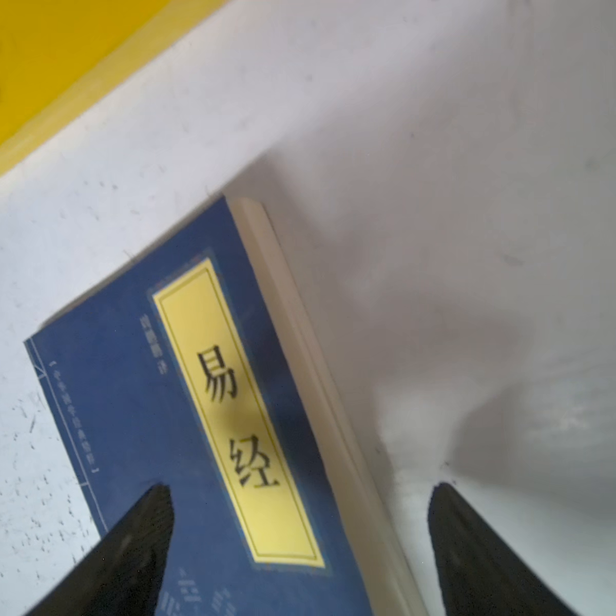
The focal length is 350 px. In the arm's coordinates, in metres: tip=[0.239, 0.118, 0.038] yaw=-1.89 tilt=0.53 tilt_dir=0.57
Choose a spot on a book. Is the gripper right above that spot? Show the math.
Book: pixel (182, 368)
Going straight down, the gripper lands at: (310, 481)
Offset right in the image ≈ -0.048 m
Offset up in the image ≈ 0.026 m
Image right, in the arm's axes = (cos(yaw), sin(yaw)) = (cos(-1.89), sin(-1.89)) = (-0.314, -0.949)
Image up, in the arm's axes = (-sin(yaw), cos(yaw)) = (0.949, -0.314)
Move = offset right × image right + offset up × image up = -0.048 × (-0.314, -0.949) + 0.026 × (0.949, -0.314) = (0.040, 0.037) m
Target = tip + move = (0.239, 0.118) + (0.040, 0.037) = (0.279, 0.155) m
Distance to move = √(0.040² + 0.037²) = 0.054 m
Lined up (within 0.02 m)? 0.054 ≥ 0.02, so no
